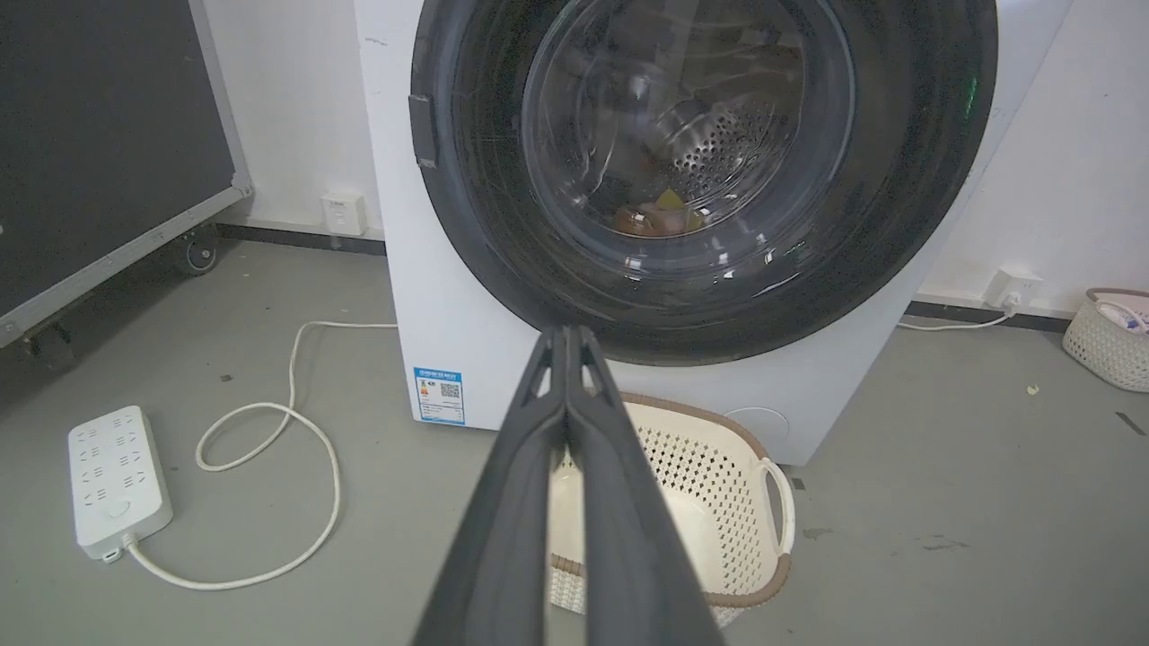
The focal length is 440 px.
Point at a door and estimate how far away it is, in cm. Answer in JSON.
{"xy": [907, 179], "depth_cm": 38.4}
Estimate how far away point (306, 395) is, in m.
0.75
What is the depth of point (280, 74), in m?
0.95
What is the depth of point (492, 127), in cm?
42.2
